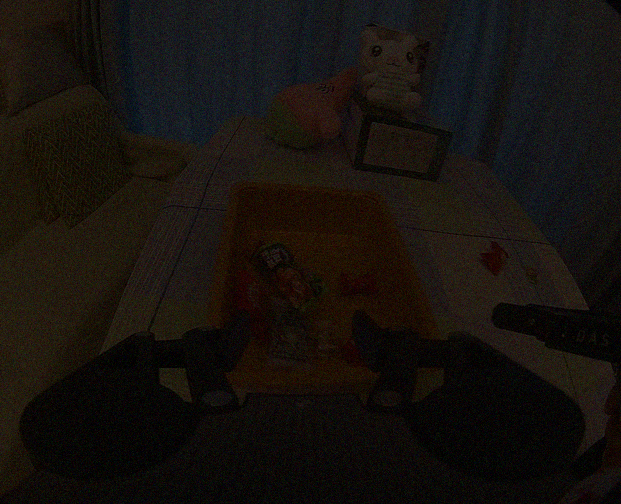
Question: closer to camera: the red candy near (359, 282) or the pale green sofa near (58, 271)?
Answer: The red candy.

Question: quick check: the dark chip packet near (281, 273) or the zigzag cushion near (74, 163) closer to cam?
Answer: The dark chip packet.

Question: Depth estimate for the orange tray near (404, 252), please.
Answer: 0.327 m.

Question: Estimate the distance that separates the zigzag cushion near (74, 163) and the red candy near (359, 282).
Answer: 1.038 m.

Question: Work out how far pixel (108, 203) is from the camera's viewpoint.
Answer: 0.929 m.

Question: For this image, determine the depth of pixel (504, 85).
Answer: 0.598 m.

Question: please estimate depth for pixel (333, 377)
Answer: 0.209 m.

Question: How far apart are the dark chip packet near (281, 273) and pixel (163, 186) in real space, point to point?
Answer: 0.942 m.

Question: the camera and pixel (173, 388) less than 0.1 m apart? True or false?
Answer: False.

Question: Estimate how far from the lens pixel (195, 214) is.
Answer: 0.426 m.

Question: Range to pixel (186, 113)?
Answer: 1.067 m.

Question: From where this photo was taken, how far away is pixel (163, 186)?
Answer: 1.044 m.

